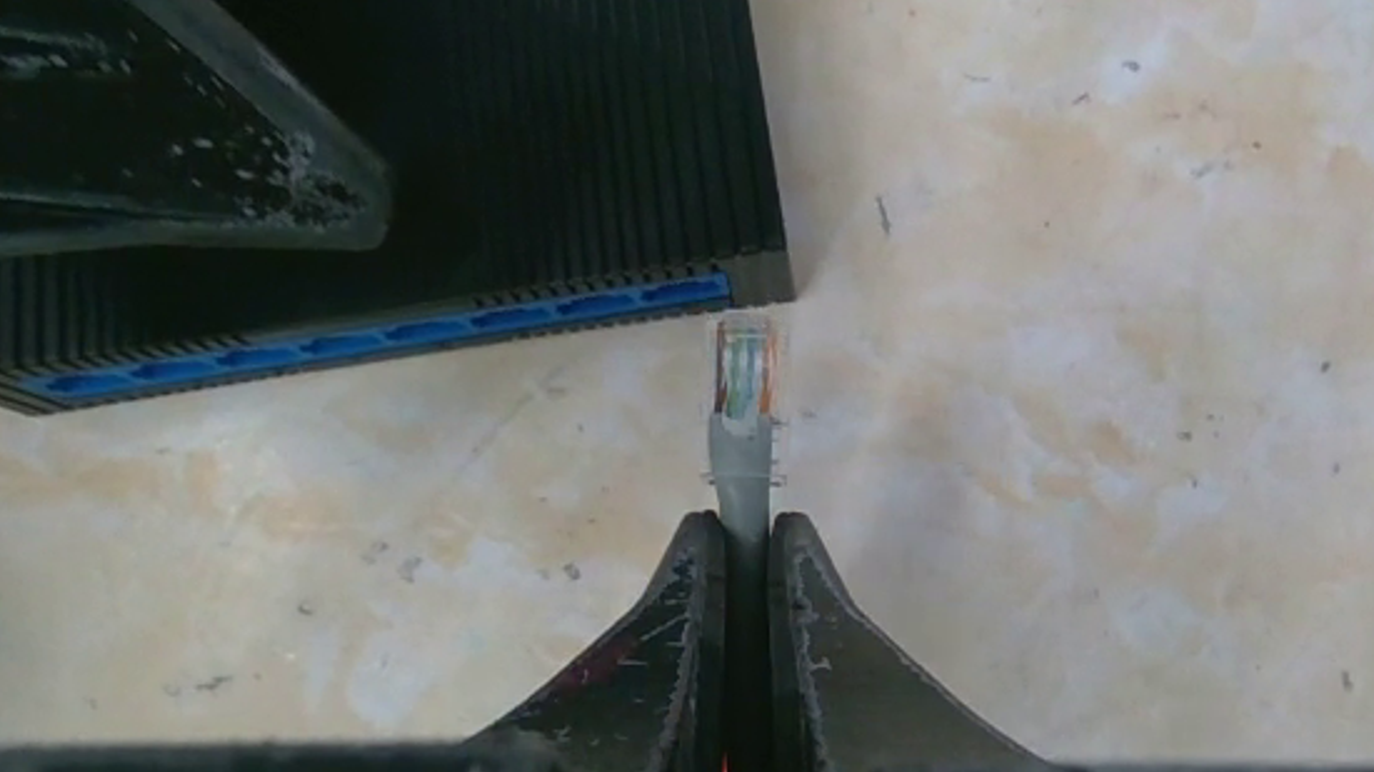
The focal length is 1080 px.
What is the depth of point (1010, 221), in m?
0.199
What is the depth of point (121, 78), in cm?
12.4
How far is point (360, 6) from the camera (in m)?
0.182
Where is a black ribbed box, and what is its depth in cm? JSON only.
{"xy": [533, 58], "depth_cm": 17.9}
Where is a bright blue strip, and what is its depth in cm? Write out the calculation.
Location: (438, 331)
Edges: (37, 392), (728, 286)
Apparent span = √((728 − 37)² + (392 − 286)²) = 699 px
Actual span ≈ 11.9 cm
Depth = focal length × actual span ÷ apparent span = 1080 × 11.9 ÷ 699 = 18.4 cm
